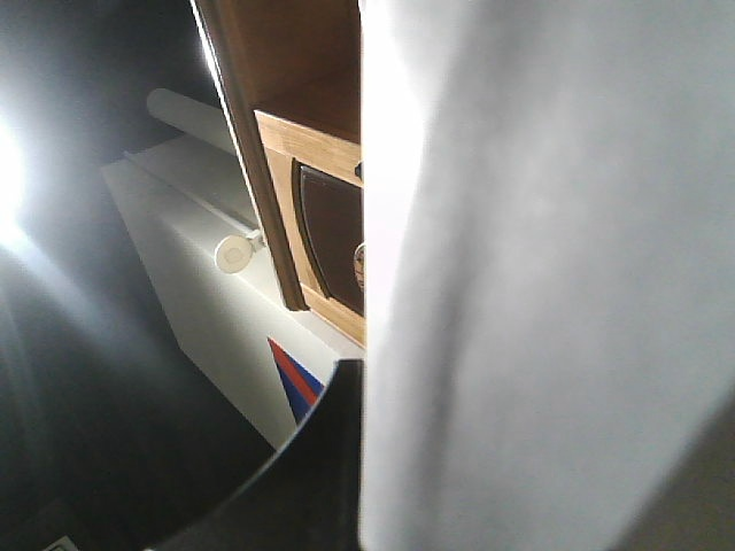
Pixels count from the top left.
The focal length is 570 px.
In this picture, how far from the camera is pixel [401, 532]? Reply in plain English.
The estimated depth of pixel [401, 532] from the camera is 7.4 centimeters.
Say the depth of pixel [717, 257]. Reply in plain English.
In camera coordinates, pixel [717, 257] has a depth of 5.2 centimeters.
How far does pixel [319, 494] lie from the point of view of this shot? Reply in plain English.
Relative to the camera, pixel [319, 494] sits at a depth of 7.3 centimeters.
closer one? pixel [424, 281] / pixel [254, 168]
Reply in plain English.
Looking at pixel [424, 281] and pixel [254, 168], the camera sits closer to pixel [424, 281].
